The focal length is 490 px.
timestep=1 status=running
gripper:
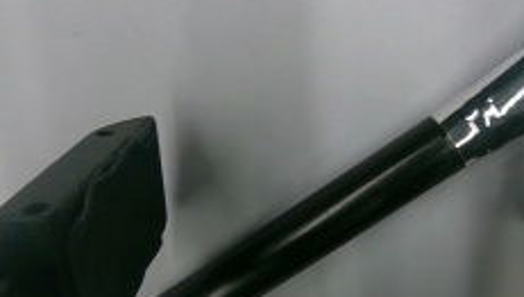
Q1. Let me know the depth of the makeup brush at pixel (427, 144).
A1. 0.090 m.

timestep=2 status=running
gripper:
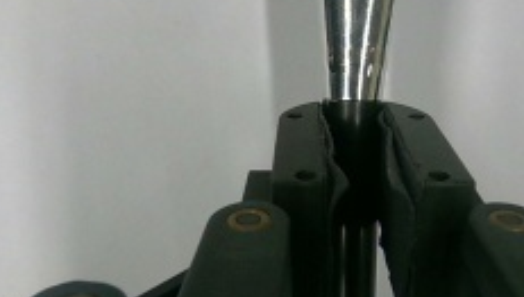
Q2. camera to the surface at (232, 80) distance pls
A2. 0.142 m.

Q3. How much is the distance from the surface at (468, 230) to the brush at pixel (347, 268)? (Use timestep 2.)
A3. 0.029 m.

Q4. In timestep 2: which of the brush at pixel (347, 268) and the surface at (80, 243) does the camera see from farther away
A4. The surface at (80, 243).

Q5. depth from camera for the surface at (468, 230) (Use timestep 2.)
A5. 0.072 m.

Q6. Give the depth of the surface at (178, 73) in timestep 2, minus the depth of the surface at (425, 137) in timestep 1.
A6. 0.054 m.

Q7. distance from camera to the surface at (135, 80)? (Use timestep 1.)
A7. 0.107 m.

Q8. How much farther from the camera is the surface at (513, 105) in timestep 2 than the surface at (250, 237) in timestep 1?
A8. 0.028 m.

